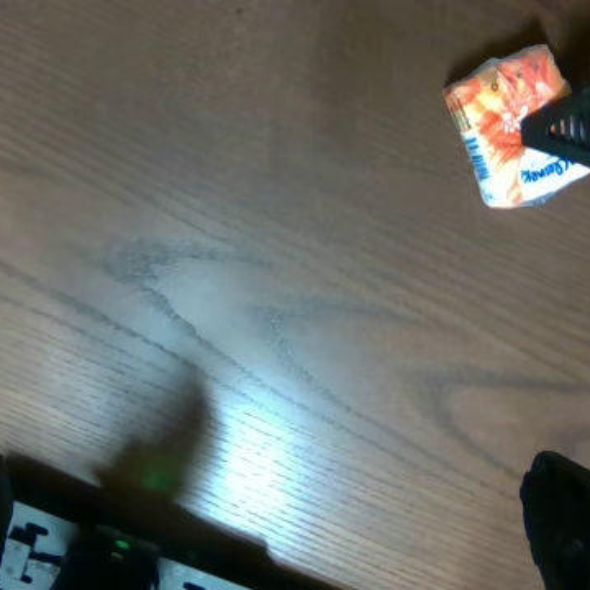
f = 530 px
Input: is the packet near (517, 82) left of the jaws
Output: no
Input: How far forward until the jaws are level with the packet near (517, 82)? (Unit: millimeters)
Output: 227 millimeters.
